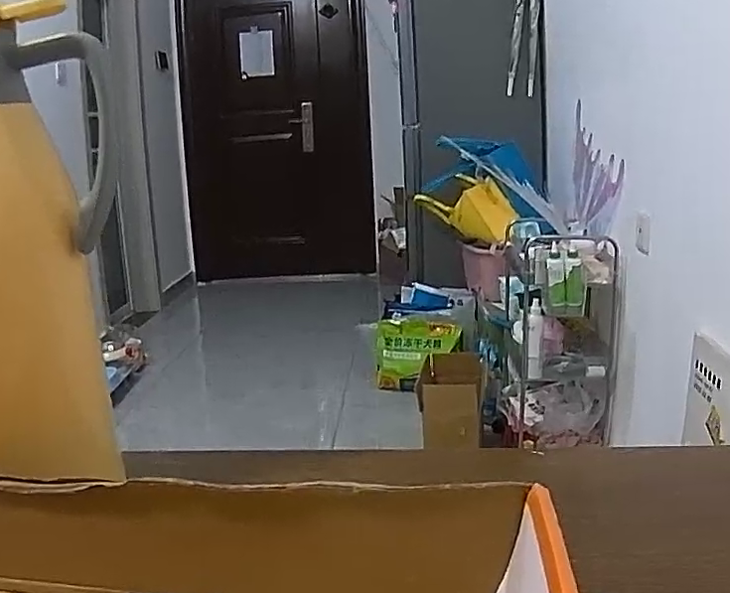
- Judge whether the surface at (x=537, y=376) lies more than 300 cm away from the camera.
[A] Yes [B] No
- B
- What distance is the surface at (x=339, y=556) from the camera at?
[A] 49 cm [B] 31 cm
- B
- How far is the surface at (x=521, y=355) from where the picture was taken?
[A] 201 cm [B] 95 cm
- A
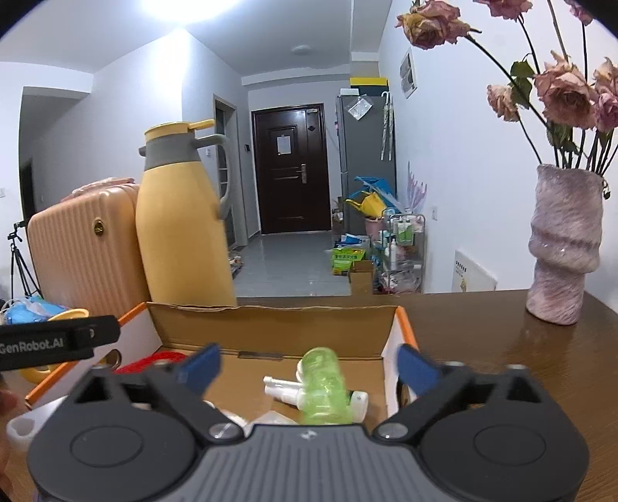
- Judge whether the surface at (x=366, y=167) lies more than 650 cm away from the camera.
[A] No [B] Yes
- A
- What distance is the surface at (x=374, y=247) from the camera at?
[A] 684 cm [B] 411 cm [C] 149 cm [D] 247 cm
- D
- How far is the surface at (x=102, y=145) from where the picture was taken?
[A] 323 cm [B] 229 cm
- B
